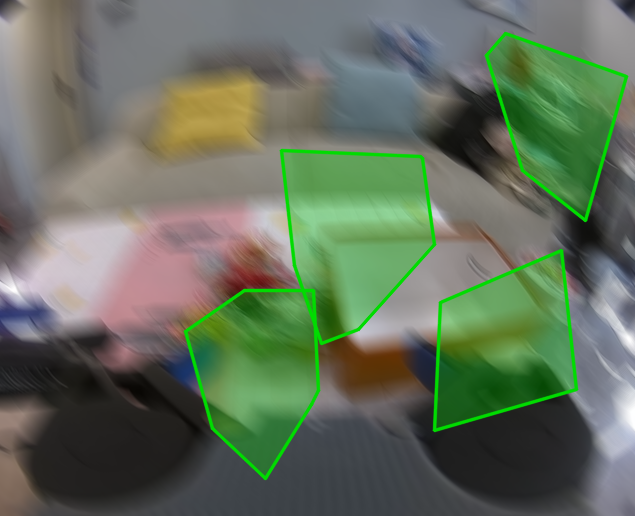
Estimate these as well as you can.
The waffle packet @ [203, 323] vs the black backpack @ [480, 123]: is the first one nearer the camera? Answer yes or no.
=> yes
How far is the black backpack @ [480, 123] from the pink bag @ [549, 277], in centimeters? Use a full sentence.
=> The Euclidean distance from the black backpack @ [480, 123] to the pink bag @ [549, 277] measures 65.9 centimetres.
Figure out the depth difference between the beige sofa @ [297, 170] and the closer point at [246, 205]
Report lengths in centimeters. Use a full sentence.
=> The difference in camera distance, the beige sofa @ [297, 170] minus the point at [246, 205], is 18.8 centimetres.
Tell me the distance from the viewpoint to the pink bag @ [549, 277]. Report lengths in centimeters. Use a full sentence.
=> The z-distance from the camera to the pink bag @ [549, 277] is 78.6 centimetres.
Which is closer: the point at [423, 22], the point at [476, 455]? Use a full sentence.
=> In the depth comparison of the point at [423, 22] and the point at [476, 455], the closer one is the point at [476, 455].
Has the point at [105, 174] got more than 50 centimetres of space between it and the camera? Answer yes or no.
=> yes
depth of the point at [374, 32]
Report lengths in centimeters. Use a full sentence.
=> Seen from the camera, the point at [374, 32] lies at a depth of 117.0 centimetres.
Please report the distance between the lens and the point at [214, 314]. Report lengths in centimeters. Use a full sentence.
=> Along the camera's viewing axis, the point at [214, 314] is 41.0 centimetres out.
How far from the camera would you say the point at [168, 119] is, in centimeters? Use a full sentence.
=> Relative to the camera, the point at [168, 119] sits at a depth of 111.4 centimetres.
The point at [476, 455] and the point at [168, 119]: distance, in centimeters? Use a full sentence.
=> The actual distance between the point at [476, 455] and the point at [168, 119] is close to 145.6 centimetres.
